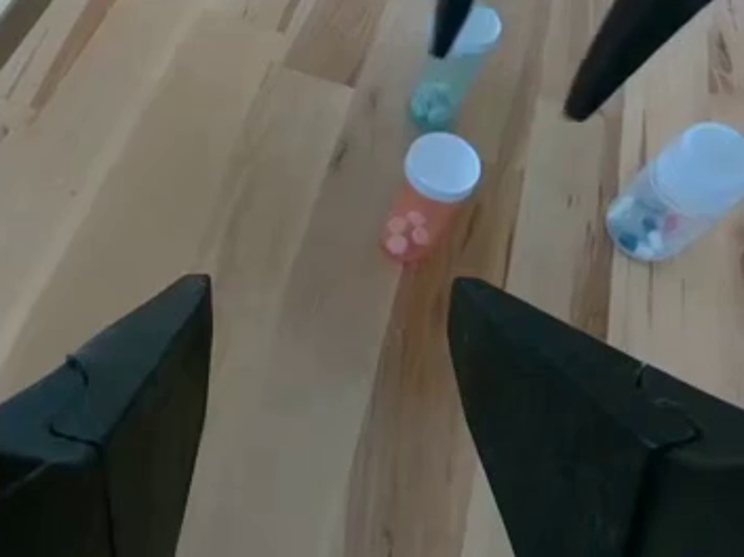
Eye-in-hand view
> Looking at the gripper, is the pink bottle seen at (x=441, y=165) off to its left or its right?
Right.
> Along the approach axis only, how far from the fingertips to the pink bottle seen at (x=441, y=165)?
13.5 cm.
